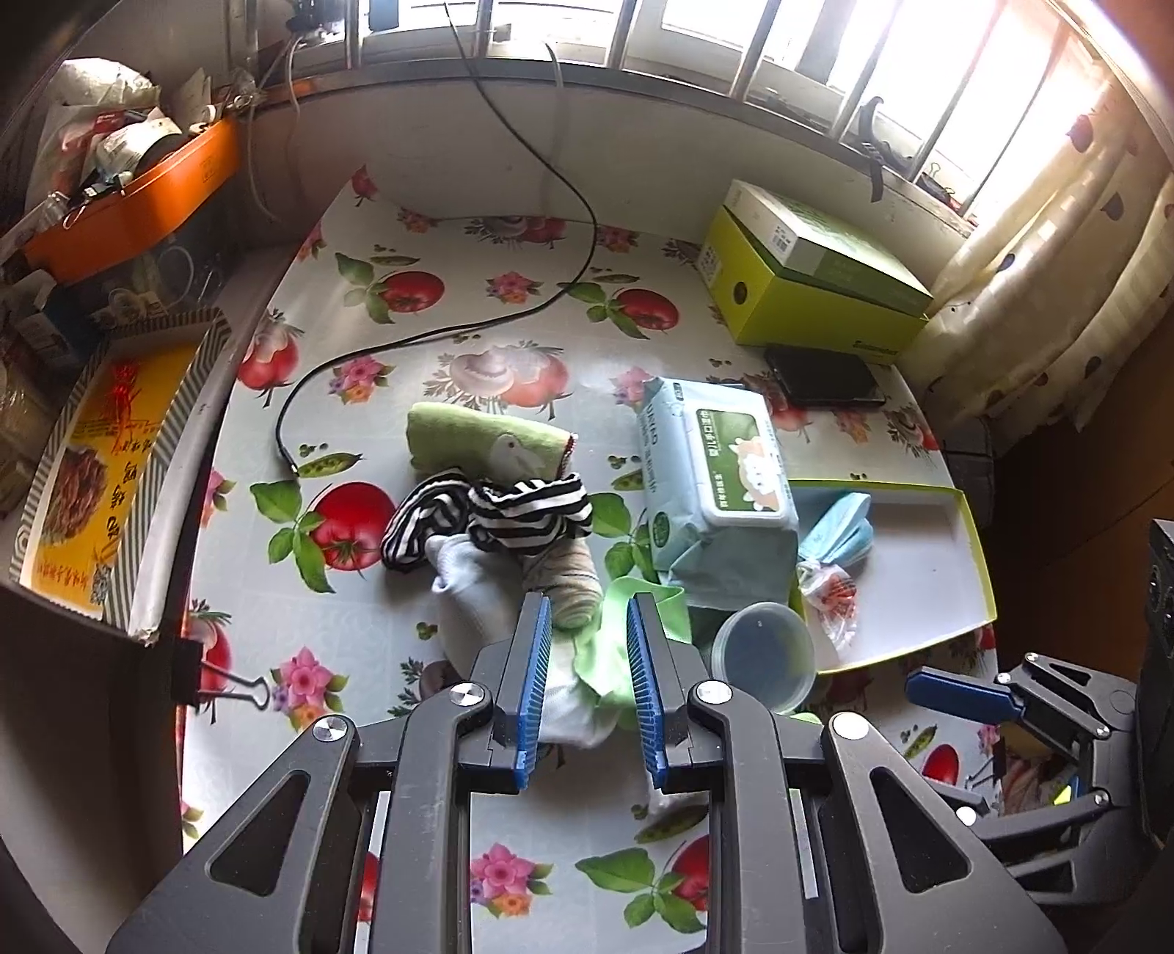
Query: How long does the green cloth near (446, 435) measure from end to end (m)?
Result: 0.108
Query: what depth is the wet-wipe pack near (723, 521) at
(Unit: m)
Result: 0.265
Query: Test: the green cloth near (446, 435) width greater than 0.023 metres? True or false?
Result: True
